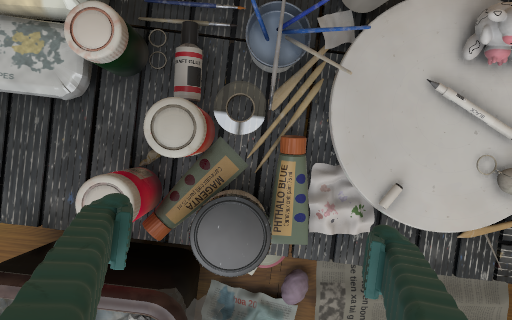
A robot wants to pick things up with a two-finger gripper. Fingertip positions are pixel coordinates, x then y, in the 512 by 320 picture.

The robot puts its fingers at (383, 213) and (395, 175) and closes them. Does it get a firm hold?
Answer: Yes

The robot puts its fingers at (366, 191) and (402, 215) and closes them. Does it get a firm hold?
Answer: Yes

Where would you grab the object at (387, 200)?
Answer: [[379, 186], [401, 203]]

